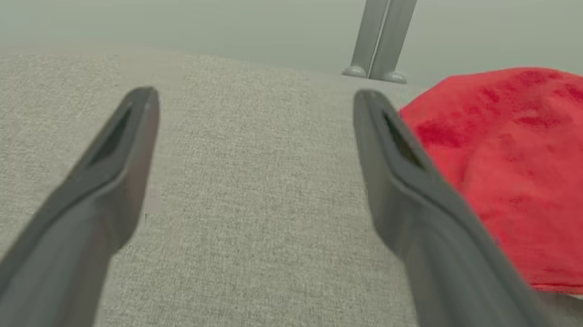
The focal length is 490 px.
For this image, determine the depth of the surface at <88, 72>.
40.0 centimetres
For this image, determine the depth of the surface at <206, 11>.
73.0 centimetres
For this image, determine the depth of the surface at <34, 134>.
32.0 centimetres
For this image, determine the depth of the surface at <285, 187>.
31.5 centimetres
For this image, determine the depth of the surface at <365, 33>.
75.3 centimetres
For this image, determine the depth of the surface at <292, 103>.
40.1 centimetres
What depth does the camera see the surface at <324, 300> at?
25.7 centimetres
